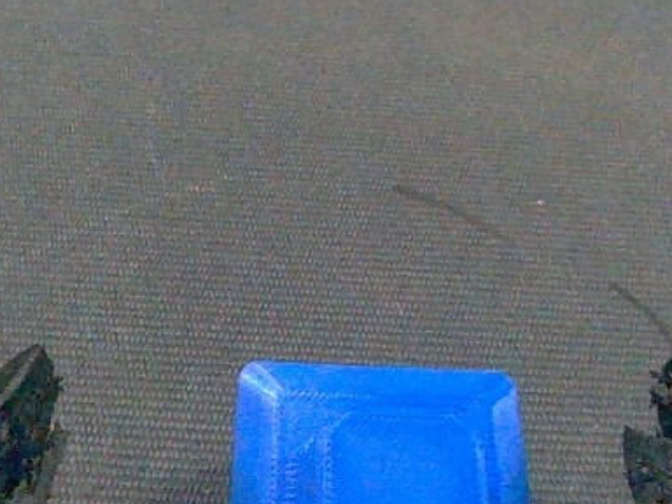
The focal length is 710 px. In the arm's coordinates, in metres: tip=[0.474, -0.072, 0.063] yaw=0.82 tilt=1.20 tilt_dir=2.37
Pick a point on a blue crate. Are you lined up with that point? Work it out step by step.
Blue crate: pixel (380, 499)
Where the gripper would land, going straight down: (364, 383)
Gap right in the picture: about 0.001 m
Gap up in the picture: about -0.017 m
Picture right, in the arm's axes = (cos(yaw), sin(yaw)) = (cos(0.82), sin(0.82)) = (0.682, 0.731)
Picture up, in the arm's axes = (-sin(yaw), cos(yaw)) = (-0.731, 0.682)
Move = gap right * picture right + gap up * picture up = 0.001 * (0.682, 0.731) + (-0.017) * (-0.731, 0.682) = (0.013, -0.011) m
New position = tip + move = (0.474, -0.072) + (0.013, -0.011) = (0.487, -0.083) m
Distance to move = sqrt(0.013^2 + (-0.011)^2) = 0.017 m
Lined up (within 0.02 m)? 0.017 < 0.02, so yes
